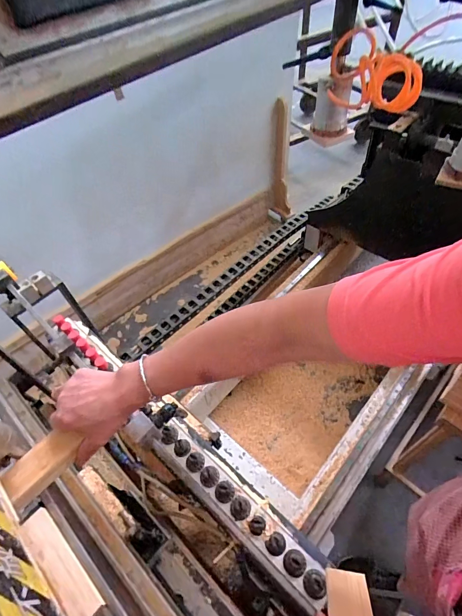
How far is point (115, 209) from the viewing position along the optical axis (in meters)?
1.420

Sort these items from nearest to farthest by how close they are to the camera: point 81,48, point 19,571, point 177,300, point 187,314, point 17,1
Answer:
point 17,1, point 81,48, point 19,571, point 187,314, point 177,300

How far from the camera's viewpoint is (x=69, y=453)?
419 millimetres

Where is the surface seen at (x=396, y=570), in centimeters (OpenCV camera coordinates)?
(51.0, 81.2, 105.2)

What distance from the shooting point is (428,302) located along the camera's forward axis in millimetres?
249

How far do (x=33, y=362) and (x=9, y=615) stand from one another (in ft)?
4.257

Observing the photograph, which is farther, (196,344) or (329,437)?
(329,437)

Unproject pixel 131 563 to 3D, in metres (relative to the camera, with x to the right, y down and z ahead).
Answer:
(-0.143, 0.367, 0.490)

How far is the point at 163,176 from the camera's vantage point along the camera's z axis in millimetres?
1377

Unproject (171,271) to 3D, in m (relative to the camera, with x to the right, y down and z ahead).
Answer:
(-0.305, -0.186, 1.737)

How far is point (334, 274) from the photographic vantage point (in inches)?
65.53

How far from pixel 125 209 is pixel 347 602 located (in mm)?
1425

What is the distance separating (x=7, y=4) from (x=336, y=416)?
1.430 m

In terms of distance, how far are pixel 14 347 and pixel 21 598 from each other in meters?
1.269

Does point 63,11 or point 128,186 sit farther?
point 128,186

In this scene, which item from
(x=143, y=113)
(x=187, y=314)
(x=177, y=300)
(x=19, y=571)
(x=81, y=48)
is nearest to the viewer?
(x=81, y=48)

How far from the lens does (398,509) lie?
114.1 centimetres

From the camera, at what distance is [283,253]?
1.688 meters

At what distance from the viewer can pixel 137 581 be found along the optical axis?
0.469 meters

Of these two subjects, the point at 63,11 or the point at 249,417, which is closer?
the point at 63,11

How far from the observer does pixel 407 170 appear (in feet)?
4.131

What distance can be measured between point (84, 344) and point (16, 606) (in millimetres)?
459

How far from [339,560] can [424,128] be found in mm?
1449
